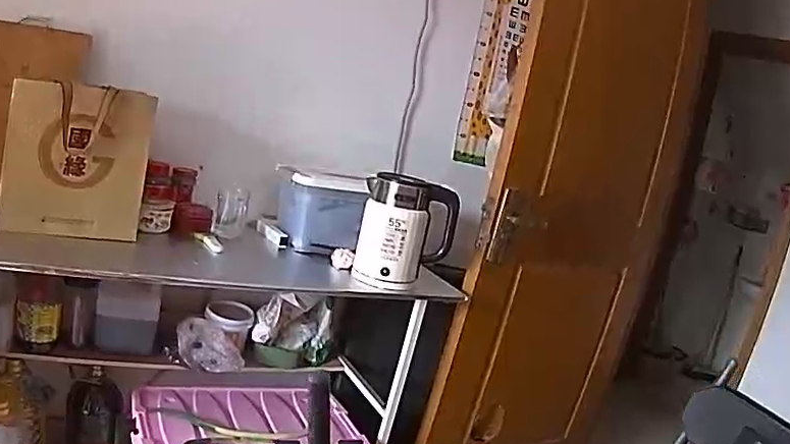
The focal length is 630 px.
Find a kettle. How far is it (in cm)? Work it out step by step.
Pixel: (389, 257)
Opposite edges: (397, 287), (416, 178)
Apparent size = sqrt((416 - 397)^2 + (287 - 178)^2) = 111 px
Actual size ≈ 23.9 cm
Depth = focal length * actual size / apparent size = 630 * 23.9 / 111 = 135.6 cm
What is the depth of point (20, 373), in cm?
145.4
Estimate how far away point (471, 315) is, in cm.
150.6
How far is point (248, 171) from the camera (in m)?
1.624
